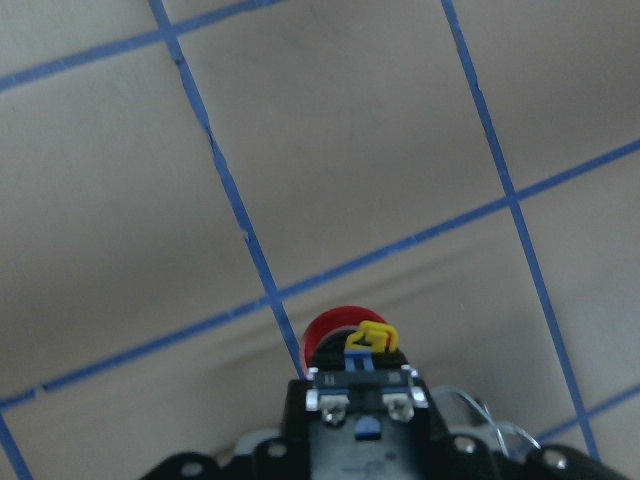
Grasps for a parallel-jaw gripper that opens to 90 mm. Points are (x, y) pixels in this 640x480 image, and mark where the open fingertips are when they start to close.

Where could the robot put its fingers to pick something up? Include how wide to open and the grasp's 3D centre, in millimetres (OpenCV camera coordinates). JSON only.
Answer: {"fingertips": [[464, 431], [492, 404]], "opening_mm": 36, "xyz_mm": [144, 164, 427]}

